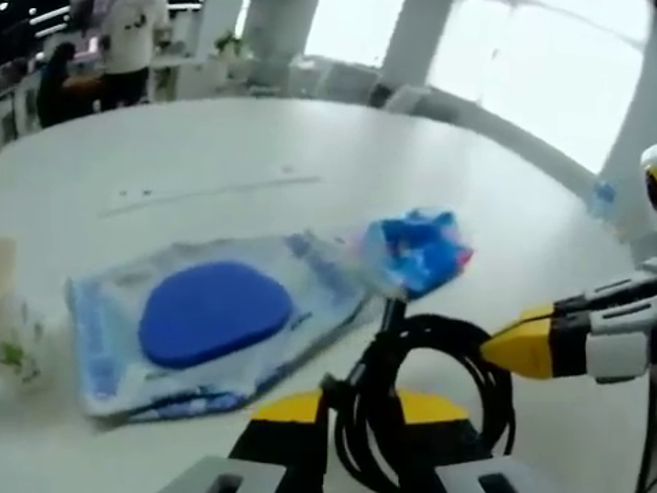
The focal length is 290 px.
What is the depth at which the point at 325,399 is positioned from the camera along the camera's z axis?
0.325 ft

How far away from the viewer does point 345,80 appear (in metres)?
2.10

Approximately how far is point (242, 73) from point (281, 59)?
444 mm

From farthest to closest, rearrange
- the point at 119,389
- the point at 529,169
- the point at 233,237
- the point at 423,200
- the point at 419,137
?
the point at 529,169 → the point at 419,137 → the point at 423,200 → the point at 233,237 → the point at 119,389

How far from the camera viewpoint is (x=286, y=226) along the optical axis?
0.29 metres

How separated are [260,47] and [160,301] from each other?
5.66 meters

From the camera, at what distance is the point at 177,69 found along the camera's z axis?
206.1cm

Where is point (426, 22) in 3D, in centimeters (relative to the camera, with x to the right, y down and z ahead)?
(85.0, -216.7, 204.9)

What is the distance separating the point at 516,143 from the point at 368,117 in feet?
5.17

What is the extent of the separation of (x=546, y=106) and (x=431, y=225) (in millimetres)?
2160

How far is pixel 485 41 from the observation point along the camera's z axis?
172.5cm

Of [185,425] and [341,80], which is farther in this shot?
[341,80]

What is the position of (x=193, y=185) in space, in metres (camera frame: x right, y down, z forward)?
(-0.166, -0.076, 0.326)

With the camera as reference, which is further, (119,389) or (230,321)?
(230,321)

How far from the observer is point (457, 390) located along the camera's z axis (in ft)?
0.58

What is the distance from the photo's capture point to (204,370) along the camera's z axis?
6.02 inches

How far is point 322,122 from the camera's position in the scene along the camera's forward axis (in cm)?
69.0

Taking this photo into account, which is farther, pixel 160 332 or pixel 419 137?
pixel 419 137

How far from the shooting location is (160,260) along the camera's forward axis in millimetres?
198

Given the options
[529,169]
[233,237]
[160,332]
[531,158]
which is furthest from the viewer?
[531,158]

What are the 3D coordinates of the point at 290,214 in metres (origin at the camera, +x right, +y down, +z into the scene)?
(-0.041, -0.035, 0.315)

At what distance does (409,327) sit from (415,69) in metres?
2.89

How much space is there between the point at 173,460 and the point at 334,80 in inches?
96.86
